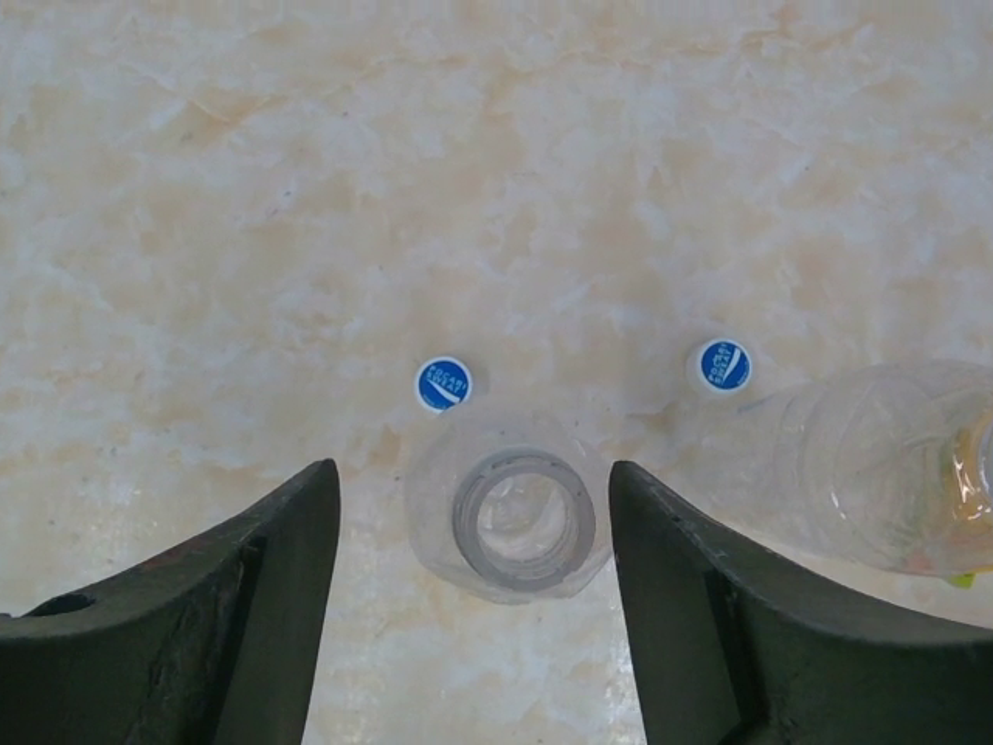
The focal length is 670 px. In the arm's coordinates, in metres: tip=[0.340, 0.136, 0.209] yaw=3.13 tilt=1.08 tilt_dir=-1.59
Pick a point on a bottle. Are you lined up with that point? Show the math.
Bottle: pixel (914, 469)
Going straight down, the gripper lands at: (475, 497)
Offset right in the image ≈ 0.118 m
Offset up in the image ≈ 0.001 m
Image right, in the arm's axes = (cos(yaw), sin(yaw)) = (cos(3.13), sin(3.13)) = (-1.000, 0.012)
Image up, in the arm's axes = (-sin(yaw), cos(yaw)) = (-0.012, -1.000)
Move = offset right × image right + offset up × image up = 0.118 × (-1.000, 0.012) + 0.001 × (-0.012, -1.000) = (-0.118, 0.000) m
Goal = tip + move = (0.340, 0.136) + (-0.118, 0.000) = (0.222, 0.136) m
Length of the move = √((-0.118)² + 0.000²) = 0.118 m
Lined up (within 0.02 m)? 0.118 ≥ 0.02, so no
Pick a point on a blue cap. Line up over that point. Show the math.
Blue cap: pixel (444, 381)
Going straight down, the gripper lands at: (475, 497)
Offset right in the image ≈ -0.016 m
Offset up in the image ≈ 0.056 m
Image right, in the arm's axes = (cos(yaw), sin(yaw)) = (cos(3.13), sin(3.13)) = (-1.000, 0.012)
Image up, in the arm's axes = (-sin(yaw), cos(yaw)) = (-0.012, -1.000)
Move = offset right × image right + offset up × image up = -0.016 × (-1.000, 0.012) + 0.056 × (-0.012, -1.000) = (0.015, -0.056) m
Goal = tip + move = (0.340, 0.136) + (0.015, -0.056) = (0.355, 0.080) m
Length of the move = √(0.015² + (-0.056)²) = 0.058 m
Lined up before the move (within 0.02 m)? 0.058 ≥ 0.02, so no
